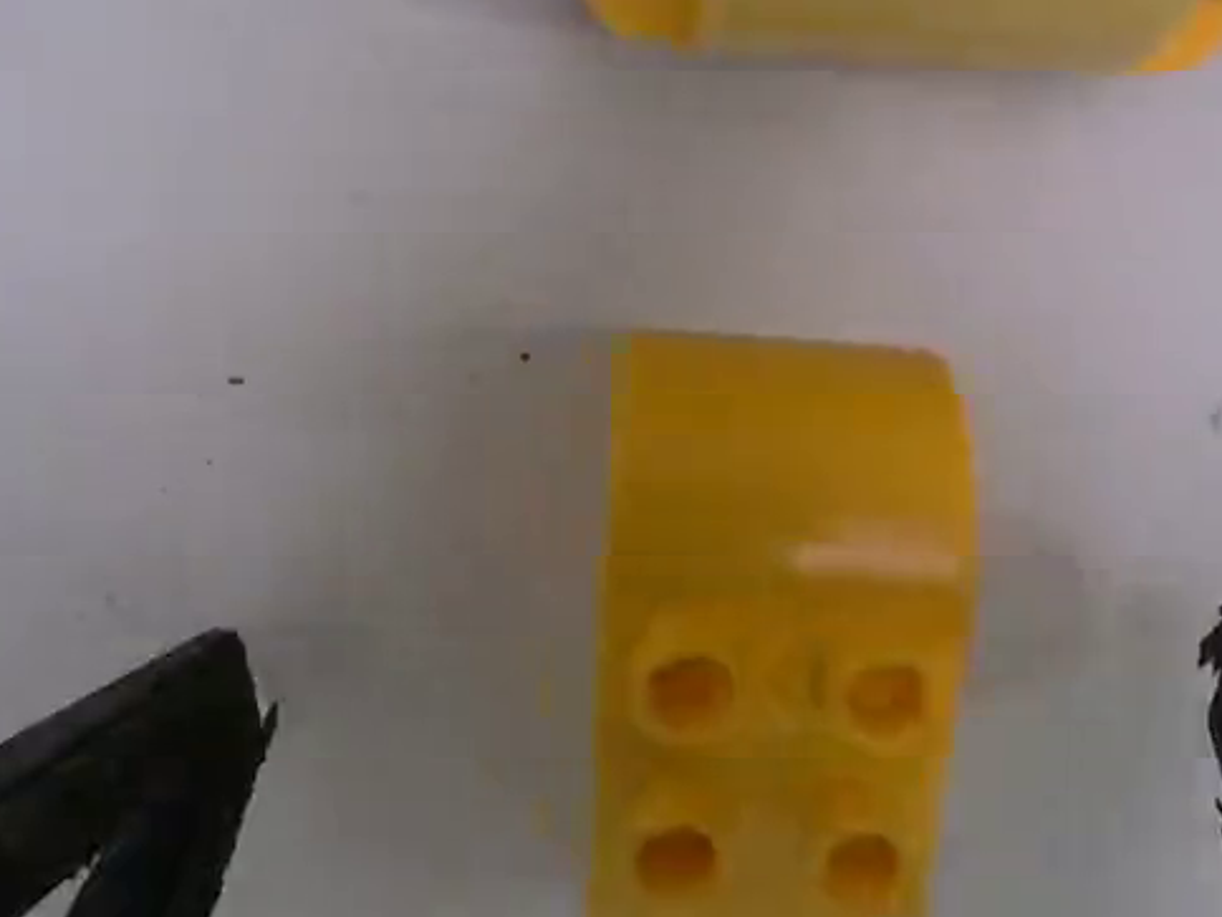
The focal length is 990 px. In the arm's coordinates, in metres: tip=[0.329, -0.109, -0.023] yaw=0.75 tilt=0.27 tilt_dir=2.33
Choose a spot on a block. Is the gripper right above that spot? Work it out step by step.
Block: pixel (786, 592)
Going straight down, the gripper lands at: (738, 680)
Gap right in the picture ~ 0.004 m
Gap up in the picture ~ 0.016 m
Picture right, in the arm's axes = (cos(yaw), sin(yaw)) = (cos(0.75), sin(0.75)) = (0.732, 0.682)
Picture up, in the arm's axes = (-sin(yaw), cos(yaw)) = (-0.682, 0.732)
Move = gap right * picture right + gap up * picture up = 0.004 * (0.732, 0.682) + 0.016 * (-0.682, 0.732) = (-0.008, 0.014) m
Goal = tip + move = (0.329, -0.109) + (-0.008, 0.014) = (0.321, -0.095) m
Length of the move = sqrt((-0.008)**2 + 0.014**2) = 0.016 m
Lined up (within 0.02 m)? 0.016 < 0.02, so yes
